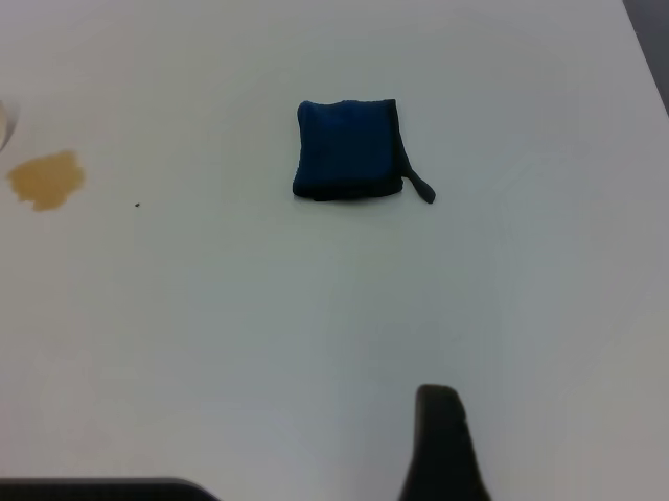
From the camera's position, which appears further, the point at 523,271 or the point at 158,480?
the point at 523,271

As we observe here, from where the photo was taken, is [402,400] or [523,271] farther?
[523,271]

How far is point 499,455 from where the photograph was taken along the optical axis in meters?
0.462

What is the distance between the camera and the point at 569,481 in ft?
1.482

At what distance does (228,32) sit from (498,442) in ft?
1.679

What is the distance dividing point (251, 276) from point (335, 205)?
10.4 centimetres

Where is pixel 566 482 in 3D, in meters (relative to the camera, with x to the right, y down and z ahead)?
(0.167, 0.160, 0.451)

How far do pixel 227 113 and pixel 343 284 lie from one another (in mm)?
230

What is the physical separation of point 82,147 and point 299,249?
24.5 centimetres

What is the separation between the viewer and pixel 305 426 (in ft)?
1.557

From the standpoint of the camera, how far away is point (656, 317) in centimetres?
51.8

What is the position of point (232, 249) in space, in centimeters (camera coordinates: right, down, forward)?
(-8.5, -0.5, 55.8)

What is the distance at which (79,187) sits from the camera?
1.957ft

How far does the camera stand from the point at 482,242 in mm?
559

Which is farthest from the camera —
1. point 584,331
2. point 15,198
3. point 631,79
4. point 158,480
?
point 631,79

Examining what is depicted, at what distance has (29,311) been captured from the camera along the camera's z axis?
0.528 metres

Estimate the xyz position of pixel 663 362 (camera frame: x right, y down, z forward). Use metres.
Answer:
(0.259, 0.083, 0.498)

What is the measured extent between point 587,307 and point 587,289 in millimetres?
17

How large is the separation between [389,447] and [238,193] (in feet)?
0.877

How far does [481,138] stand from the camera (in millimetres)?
623

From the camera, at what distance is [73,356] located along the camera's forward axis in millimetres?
507

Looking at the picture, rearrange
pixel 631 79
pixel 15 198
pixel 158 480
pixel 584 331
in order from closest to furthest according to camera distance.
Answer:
pixel 158 480 → pixel 584 331 → pixel 15 198 → pixel 631 79

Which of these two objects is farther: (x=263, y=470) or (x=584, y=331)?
(x=584, y=331)
